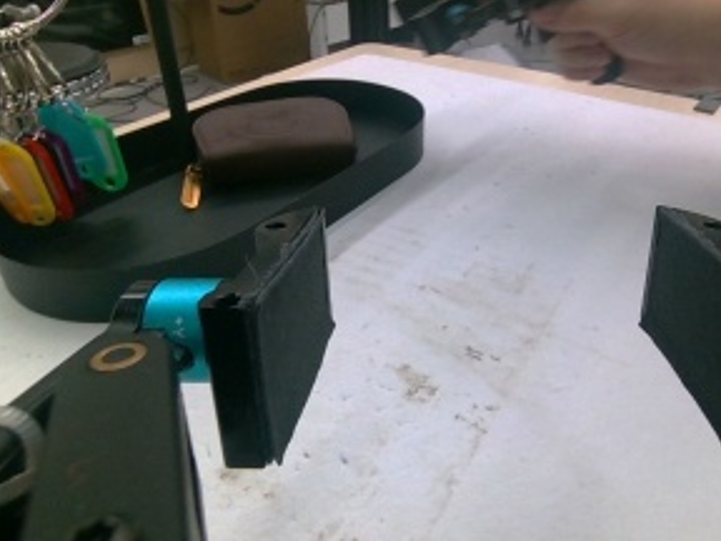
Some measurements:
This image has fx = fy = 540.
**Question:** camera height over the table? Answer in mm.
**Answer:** 170mm

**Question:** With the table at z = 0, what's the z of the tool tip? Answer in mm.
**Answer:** 104mm

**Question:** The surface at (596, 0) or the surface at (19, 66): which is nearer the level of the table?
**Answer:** the surface at (19, 66)

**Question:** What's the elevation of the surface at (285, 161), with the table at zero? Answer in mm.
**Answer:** 17mm

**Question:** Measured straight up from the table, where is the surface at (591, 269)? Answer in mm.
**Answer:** 0mm

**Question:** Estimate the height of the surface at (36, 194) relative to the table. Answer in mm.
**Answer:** 33mm

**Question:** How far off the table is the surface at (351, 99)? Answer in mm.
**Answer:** 20mm

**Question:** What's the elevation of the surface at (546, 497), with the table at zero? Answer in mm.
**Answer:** 0mm

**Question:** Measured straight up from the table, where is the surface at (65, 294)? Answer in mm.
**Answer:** 16mm

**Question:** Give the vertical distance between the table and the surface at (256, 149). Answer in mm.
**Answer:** 26mm

